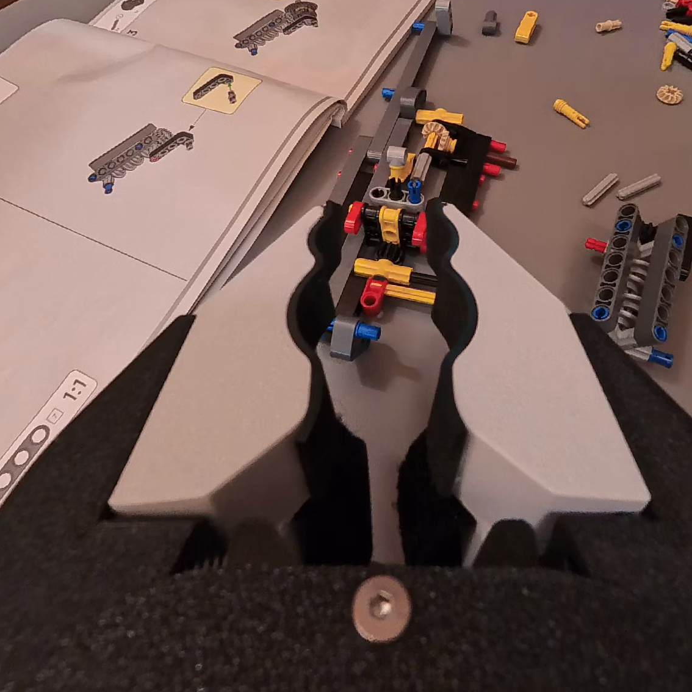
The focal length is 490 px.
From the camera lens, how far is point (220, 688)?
51 mm

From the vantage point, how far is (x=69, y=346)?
0.205 meters

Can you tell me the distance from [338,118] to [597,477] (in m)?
0.225

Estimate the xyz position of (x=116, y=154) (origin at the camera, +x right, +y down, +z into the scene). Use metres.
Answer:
(-0.111, -0.096, 0.239)

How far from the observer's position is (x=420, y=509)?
171 millimetres

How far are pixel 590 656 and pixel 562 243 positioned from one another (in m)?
0.187

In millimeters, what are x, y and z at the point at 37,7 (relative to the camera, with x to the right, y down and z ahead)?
(-207, -231, 319)

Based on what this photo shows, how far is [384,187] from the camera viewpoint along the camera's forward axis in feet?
0.696

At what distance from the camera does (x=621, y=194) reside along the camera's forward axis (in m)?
0.207

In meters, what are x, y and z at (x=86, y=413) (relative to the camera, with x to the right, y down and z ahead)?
(-0.039, 0.009, 0.082)

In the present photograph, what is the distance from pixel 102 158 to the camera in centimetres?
24.0

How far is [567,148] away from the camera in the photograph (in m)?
0.225

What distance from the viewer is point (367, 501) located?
0.573 feet

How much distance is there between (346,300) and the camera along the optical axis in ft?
0.646

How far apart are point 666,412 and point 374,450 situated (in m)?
0.116
